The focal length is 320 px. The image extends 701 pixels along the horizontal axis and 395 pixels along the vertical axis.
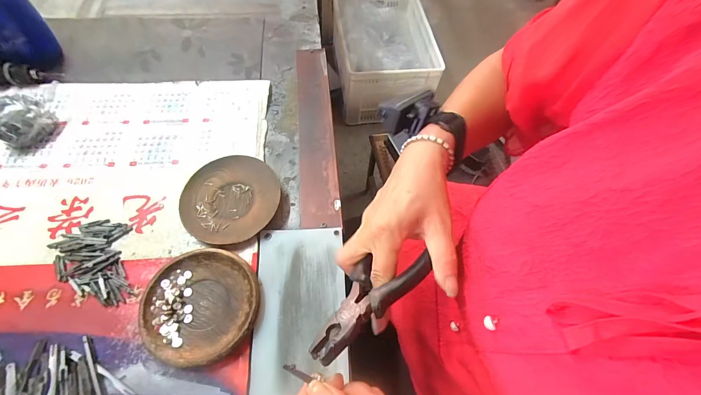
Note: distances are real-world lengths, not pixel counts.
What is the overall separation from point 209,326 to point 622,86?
384mm

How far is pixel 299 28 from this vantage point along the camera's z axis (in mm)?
563

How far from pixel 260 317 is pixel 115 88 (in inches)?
16.18

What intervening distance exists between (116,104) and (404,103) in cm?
41.8

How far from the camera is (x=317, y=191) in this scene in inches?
16.01

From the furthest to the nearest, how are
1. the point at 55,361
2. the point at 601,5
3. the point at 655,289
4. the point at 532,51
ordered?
the point at 55,361
the point at 532,51
the point at 601,5
the point at 655,289

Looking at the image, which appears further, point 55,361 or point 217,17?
point 217,17

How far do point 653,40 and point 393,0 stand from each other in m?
1.420

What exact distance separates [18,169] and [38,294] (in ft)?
0.588

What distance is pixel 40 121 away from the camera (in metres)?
0.419

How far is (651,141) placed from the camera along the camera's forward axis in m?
0.172

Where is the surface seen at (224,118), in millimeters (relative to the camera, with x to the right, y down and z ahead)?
(-179, -112, 455)

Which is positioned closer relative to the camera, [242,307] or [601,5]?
[601,5]

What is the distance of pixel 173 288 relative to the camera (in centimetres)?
33.5

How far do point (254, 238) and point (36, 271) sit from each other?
23.6cm

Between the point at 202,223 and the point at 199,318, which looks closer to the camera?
the point at 199,318

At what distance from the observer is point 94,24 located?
1.799 ft

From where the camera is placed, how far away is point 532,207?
21.8 cm

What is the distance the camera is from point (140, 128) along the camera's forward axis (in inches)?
17.55

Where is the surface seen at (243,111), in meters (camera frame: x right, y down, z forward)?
(-0.154, -0.123, 0.461)

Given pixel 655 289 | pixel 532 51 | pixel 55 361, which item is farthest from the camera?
pixel 55 361

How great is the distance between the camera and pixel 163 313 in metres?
0.321

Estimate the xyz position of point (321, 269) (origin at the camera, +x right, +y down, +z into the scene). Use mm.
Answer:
(-32, 79, 352)
